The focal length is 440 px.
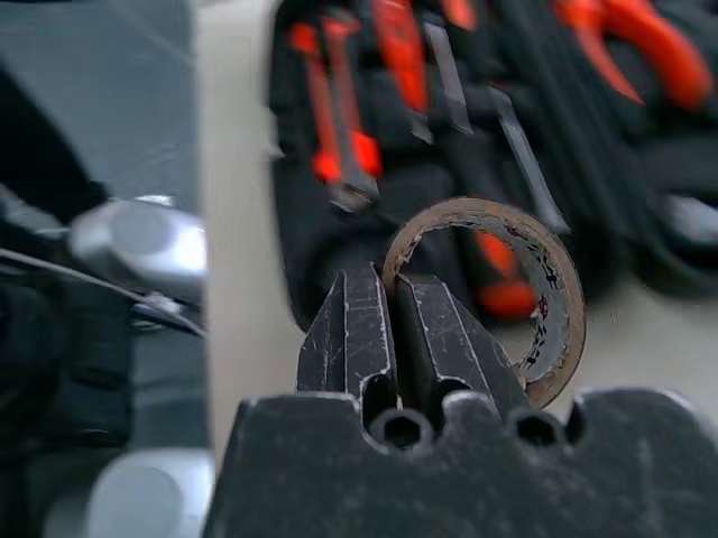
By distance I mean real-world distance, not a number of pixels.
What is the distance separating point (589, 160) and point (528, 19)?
0.094m

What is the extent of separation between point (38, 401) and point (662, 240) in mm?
379

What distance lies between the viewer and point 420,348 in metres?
0.070

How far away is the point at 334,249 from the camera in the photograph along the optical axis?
19.9cm

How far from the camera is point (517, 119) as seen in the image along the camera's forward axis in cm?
21.3

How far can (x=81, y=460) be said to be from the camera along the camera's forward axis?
12.17 inches

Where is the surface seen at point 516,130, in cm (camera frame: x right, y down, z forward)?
(7.7, -6.3, 21.1)

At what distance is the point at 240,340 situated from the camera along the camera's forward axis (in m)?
0.211

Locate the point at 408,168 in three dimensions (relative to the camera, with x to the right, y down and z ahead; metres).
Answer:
(0.026, -0.046, 0.213)

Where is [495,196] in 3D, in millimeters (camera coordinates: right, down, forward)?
(62, -30, 196)

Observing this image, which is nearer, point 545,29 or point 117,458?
point 545,29

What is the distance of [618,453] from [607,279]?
0.150m

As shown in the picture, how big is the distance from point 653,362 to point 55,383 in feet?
1.196

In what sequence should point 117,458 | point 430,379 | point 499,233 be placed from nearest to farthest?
1. point 430,379
2. point 499,233
3. point 117,458

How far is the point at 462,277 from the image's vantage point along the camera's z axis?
0.591ft

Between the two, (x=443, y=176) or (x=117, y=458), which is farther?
(x=117, y=458)

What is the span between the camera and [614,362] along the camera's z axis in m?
0.181

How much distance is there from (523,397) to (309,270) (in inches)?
5.43

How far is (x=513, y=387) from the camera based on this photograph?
0.062 meters

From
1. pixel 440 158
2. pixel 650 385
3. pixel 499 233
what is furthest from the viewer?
pixel 440 158

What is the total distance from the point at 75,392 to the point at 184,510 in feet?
0.382

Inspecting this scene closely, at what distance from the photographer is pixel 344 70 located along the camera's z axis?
0.247 meters

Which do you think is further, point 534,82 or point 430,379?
point 534,82
